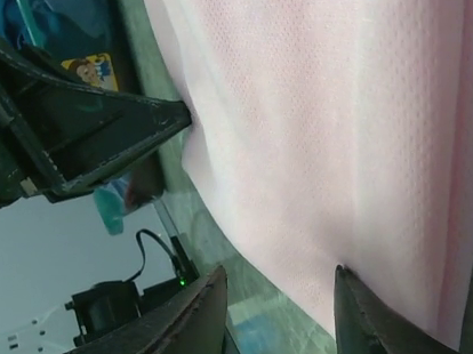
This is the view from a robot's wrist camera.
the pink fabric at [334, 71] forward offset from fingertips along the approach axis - 2.1 centimeters
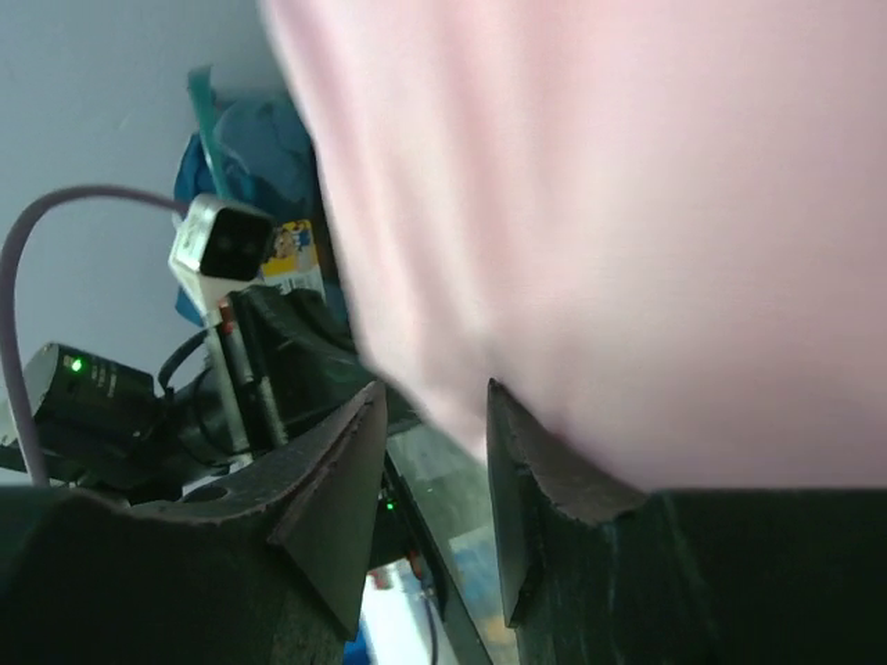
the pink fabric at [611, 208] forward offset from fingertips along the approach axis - 1.0 centimeters
